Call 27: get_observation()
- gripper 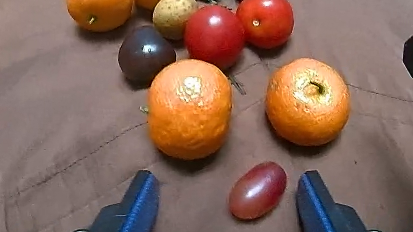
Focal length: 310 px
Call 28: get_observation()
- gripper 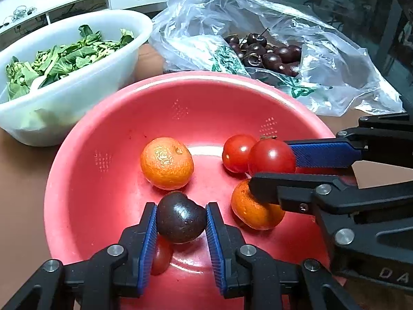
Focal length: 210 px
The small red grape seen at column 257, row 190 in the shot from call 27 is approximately 1.8 centimeters in width.
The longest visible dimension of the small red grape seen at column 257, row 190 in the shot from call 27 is 2.8 centimeters.
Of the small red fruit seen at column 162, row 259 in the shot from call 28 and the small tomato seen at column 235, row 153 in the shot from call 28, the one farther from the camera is the small tomato.
